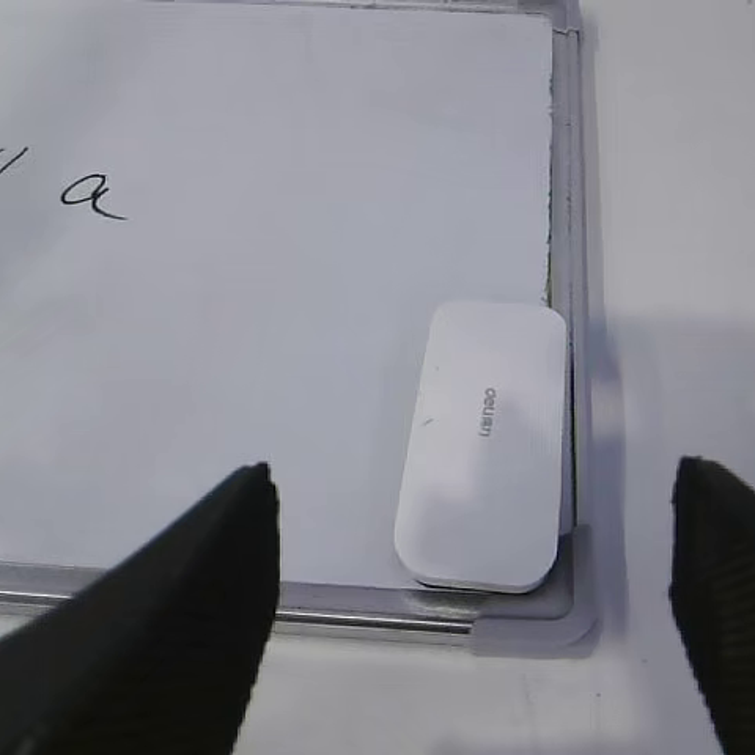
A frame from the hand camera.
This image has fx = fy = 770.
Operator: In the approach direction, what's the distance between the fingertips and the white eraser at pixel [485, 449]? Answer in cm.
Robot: 16.0
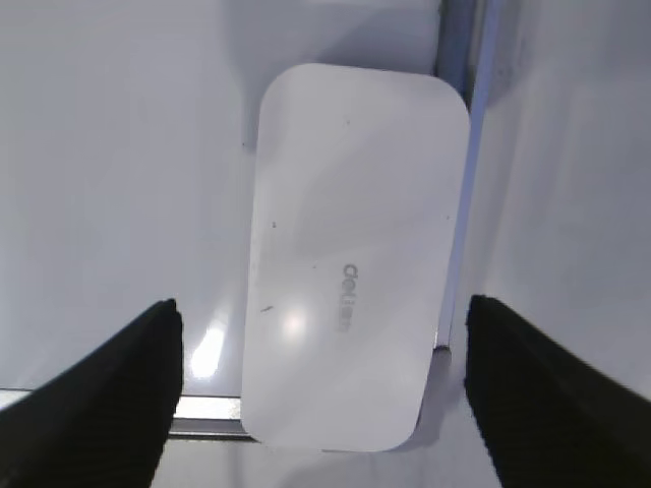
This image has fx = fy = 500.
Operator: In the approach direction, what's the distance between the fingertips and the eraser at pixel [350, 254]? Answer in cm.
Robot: 3.9
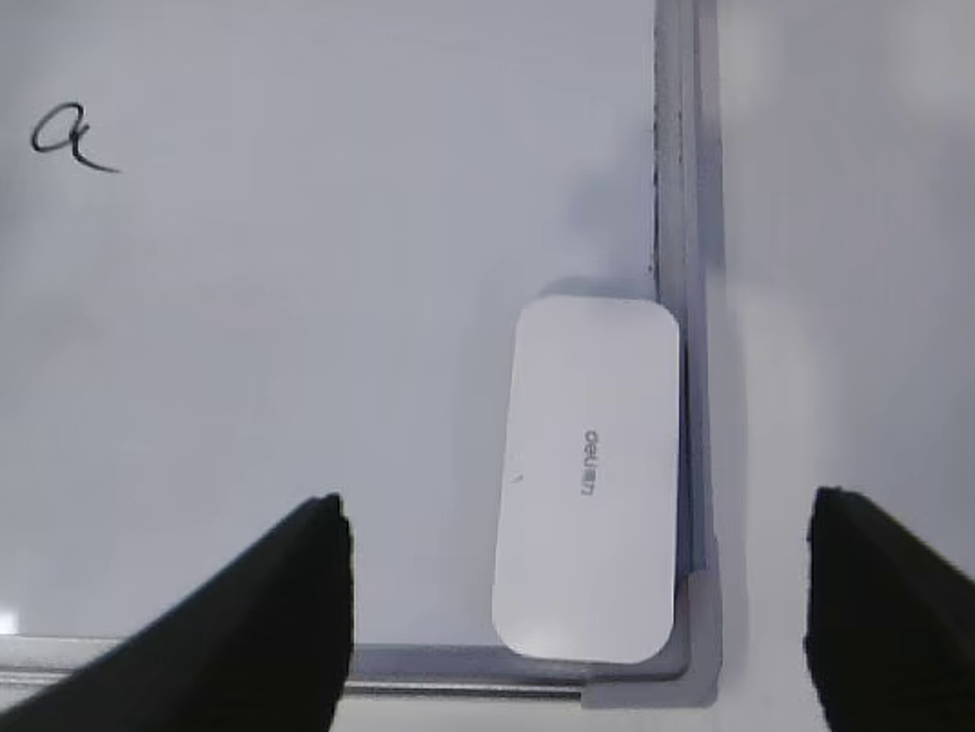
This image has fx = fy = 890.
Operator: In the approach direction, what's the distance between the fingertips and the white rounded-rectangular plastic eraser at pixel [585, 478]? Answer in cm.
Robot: 16.5
